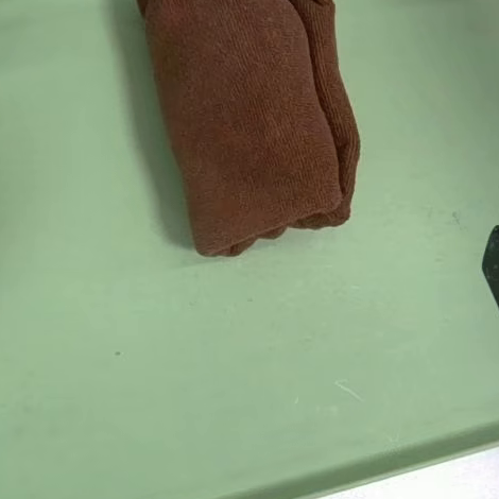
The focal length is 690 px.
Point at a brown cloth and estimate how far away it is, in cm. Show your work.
Location: (234, 0)
Opposite edges: (160, 106), (336, 66)
Size in the image = sqrt((336 - 160)**2 + (106 - 66)**2) = 180 px
Physical size ~ 7.9 cm
Distance = focal length * physical size / size in the image = 690 * 7.9 / 180 = 30.3 cm
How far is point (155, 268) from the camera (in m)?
0.328
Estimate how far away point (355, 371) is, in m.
0.339
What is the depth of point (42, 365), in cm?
31.8
